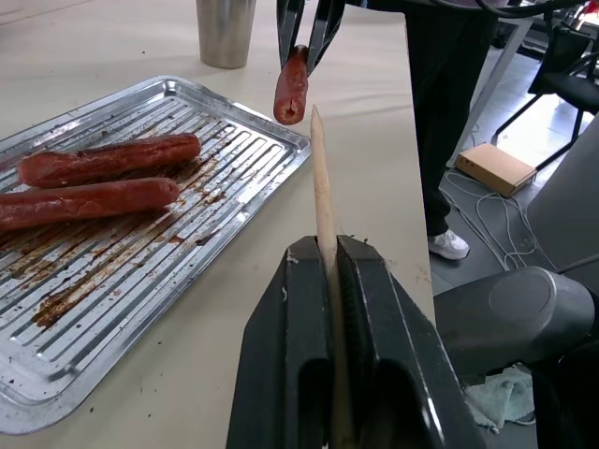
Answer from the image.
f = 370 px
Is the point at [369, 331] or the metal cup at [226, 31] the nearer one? The point at [369, 331] is closest.
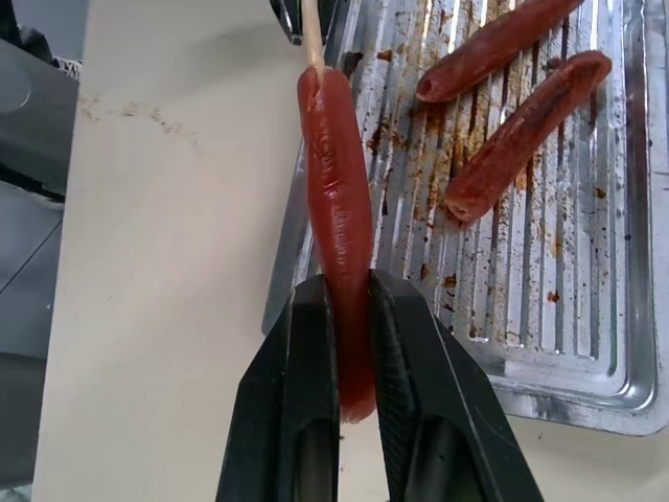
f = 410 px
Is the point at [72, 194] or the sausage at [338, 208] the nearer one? The sausage at [338, 208] is closest.
